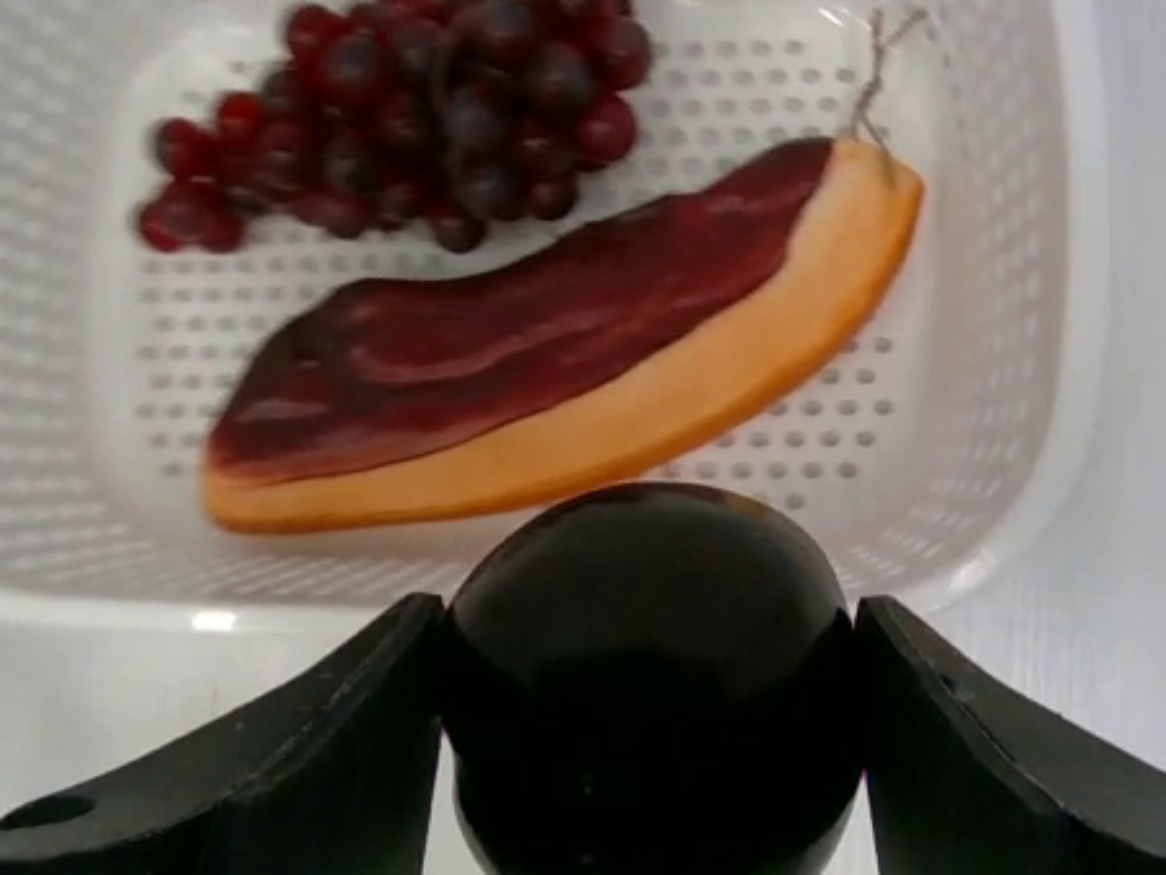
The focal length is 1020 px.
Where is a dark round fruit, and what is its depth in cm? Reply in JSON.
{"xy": [650, 767], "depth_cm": 11.5}
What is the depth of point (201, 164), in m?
0.34
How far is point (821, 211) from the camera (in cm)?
32.3
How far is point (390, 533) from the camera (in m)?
0.34
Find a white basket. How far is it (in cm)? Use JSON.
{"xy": [1084, 211], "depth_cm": 26.0}
